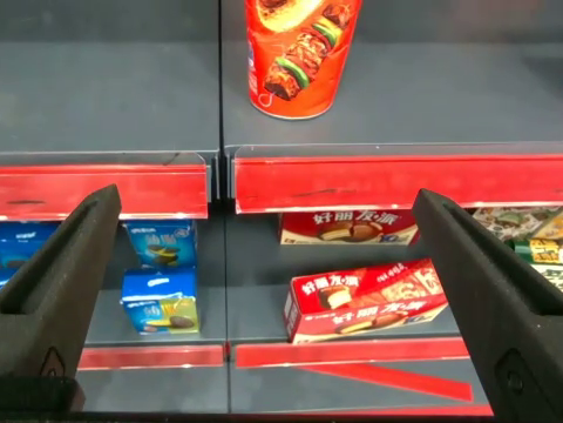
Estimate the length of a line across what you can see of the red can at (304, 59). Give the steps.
Actual size ≈ 7.1 cm
Edge pixels: (249, 59), (345, 59)
Size in pixels = 345 - 249 = 96 px
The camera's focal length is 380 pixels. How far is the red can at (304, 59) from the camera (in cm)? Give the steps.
Distance from the camera = focal length * actual size / size in pixels = 380 * 7.1 / 96 = 28.1 cm
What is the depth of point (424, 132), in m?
0.299
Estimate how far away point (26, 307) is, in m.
0.079
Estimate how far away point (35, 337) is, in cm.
7.1
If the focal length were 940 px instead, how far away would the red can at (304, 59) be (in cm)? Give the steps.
Distance from the camera = focal length * actual size / size in pixels = 940 * 7.1 / 96 = 69.5 cm
